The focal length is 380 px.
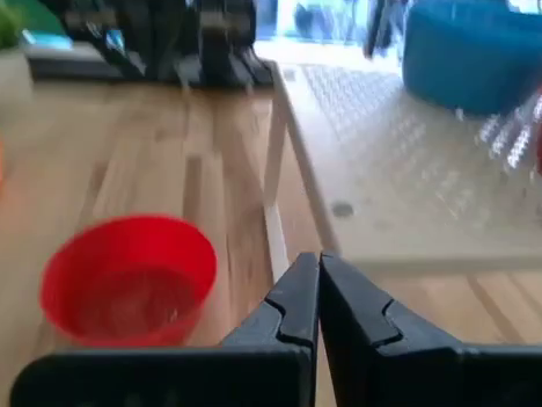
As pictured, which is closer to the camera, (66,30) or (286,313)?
(286,313)

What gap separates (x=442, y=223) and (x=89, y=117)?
1.667ft

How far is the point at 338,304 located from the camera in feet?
0.254

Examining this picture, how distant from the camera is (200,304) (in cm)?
28.4

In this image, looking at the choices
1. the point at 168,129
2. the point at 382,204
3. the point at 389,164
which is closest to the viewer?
the point at 382,204

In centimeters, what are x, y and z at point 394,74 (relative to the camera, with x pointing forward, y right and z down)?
(30.9, 10.3, -10.8)

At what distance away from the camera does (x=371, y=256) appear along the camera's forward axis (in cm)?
14.5

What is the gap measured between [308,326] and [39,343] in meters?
0.279

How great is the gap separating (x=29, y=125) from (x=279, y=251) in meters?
0.385

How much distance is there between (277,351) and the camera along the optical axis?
0.116 ft

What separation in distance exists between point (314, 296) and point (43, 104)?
0.602 meters

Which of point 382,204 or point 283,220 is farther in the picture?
point 283,220

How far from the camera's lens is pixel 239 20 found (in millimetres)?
376

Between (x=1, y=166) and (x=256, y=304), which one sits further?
(x=1, y=166)

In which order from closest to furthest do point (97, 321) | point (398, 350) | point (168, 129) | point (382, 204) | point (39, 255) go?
point (398, 350)
point (382, 204)
point (97, 321)
point (39, 255)
point (168, 129)

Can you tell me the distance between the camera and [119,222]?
0.302m

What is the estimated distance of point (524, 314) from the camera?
31.9 cm

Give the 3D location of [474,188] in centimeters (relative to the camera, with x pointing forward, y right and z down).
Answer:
(18.8, 10.4, -0.8)

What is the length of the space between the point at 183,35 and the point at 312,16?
313.2cm

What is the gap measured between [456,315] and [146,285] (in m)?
0.263

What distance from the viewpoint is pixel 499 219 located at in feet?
0.556

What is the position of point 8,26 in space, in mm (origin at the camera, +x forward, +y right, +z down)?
(495, -341, -230)

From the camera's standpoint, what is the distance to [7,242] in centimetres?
34.0
